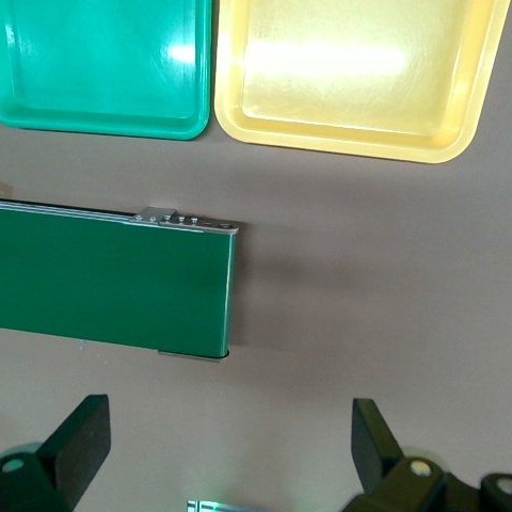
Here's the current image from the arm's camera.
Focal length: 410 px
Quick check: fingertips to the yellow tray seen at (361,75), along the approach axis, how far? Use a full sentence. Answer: Depth-wise, along the approach, the yellow tray lies in front of the fingers by 28.7 cm.
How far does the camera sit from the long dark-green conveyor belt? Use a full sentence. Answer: From the viewpoint of this photo, the long dark-green conveyor belt is 46.0 cm away.
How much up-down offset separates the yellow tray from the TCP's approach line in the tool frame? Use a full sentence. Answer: To bring the jaws onto the yellow tray vertically in the wrist view, the gripper should travel 21.7 cm up.
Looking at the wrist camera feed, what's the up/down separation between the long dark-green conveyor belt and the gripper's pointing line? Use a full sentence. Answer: The end-effector-frame vertical offset from the gripper line to the long dark-green conveyor belt comes out to 0.3 cm up.
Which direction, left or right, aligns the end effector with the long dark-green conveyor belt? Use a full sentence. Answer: To center on the long dark-green conveyor belt, the arm must translate left.
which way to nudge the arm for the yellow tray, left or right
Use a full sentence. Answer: Measured against the claw, the yellow tray lies right.
